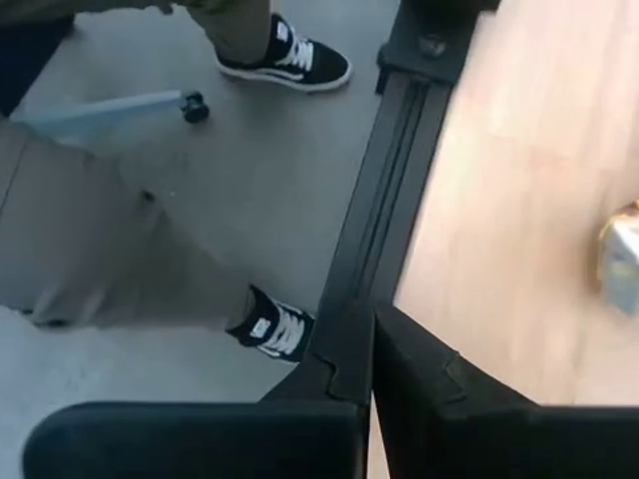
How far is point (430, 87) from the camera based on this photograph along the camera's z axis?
133mm

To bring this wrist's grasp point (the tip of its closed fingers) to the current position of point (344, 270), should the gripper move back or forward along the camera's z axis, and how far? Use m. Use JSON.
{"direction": "forward", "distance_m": 0.019}

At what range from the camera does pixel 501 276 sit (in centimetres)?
12.6

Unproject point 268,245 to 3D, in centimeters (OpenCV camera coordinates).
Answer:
(-11.0, 1.3, 94.3)

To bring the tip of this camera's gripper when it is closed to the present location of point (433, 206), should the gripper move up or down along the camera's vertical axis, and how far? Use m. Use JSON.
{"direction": "up", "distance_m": 0.029}

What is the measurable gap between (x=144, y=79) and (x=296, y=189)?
431mm

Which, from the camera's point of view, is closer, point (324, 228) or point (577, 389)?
point (577, 389)

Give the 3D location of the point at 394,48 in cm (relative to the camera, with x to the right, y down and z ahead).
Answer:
(2.3, -5.9, 13.2)

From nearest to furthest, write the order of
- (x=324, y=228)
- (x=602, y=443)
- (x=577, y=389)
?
(x=602, y=443), (x=577, y=389), (x=324, y=228)

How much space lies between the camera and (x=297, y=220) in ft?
3.116

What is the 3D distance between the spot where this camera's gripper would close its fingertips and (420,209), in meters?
0.038

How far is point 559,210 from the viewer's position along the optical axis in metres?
0.128

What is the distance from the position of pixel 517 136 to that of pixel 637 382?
81mm

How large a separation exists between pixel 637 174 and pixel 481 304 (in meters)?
0.065

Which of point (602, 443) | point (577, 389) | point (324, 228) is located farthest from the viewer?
point (324, 228)

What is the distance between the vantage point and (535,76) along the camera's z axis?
0.442 feet

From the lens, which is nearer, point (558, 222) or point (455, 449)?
point (455, 449)

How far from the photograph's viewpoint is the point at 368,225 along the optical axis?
12.9 cm

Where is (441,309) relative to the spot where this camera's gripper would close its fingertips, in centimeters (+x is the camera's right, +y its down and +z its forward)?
(2.1, 0.1, 1.6)

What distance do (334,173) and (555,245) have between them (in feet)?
2.791

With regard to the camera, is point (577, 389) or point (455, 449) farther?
point (577, 389)

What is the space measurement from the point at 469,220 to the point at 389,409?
6.8 cm

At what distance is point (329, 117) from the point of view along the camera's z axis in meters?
0.983

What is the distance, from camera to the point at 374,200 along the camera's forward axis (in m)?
0.130

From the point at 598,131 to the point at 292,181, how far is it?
0.849 metres

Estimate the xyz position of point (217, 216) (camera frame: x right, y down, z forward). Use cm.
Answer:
(-22.1, -5.1, 95.4)

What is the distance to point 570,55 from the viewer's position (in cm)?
13.6
